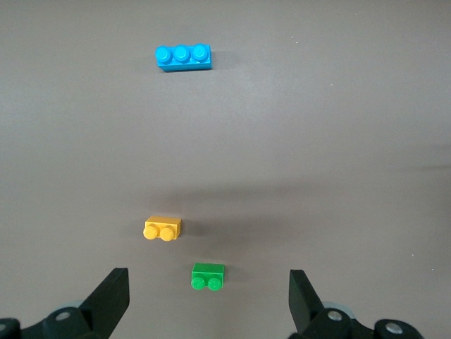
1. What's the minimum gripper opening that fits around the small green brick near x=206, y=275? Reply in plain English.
Width-wise, the small green brick near x=206, y=275 comes in at 4.3 centimeters.
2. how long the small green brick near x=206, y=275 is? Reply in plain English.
The longest measurement of the small green brick near x=206, y=275 is around 6.2 centimeters.
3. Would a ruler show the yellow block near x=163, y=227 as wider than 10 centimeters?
No.
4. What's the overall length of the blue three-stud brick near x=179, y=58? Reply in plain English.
Judging from the image, the blue three-stud brick near x=179, y=58 is about 9.1 centimeters long.
